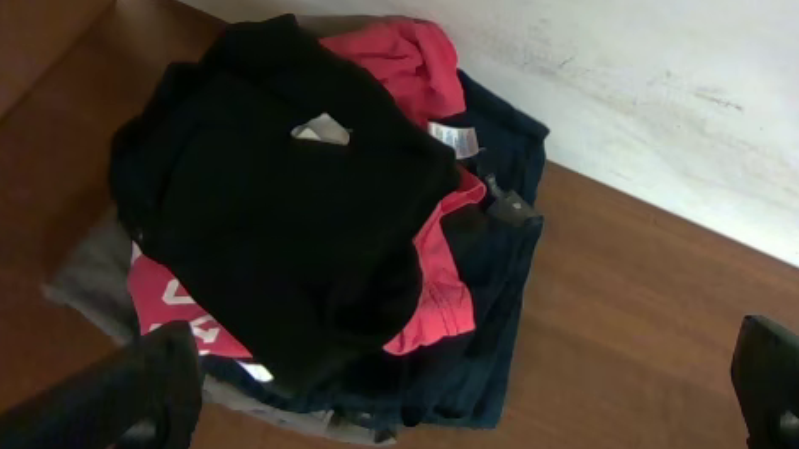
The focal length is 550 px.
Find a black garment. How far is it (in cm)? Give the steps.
Position in the image: (279, 217)
Endpoints: (166, 73), (411, 312)
Apparent size = √((411 - 166)² + (312 - 73)²) = 342 px
Physical size ≈ 20.5 cm
Distance from the camera = focal length · physical size / apparent size = 550 · 20.5 / 342 = 33.0 cm
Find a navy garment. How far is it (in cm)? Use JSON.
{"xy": [441, 383], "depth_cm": 37.4}
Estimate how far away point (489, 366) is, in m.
0.382
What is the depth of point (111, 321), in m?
0.373
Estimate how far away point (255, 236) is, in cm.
30.4
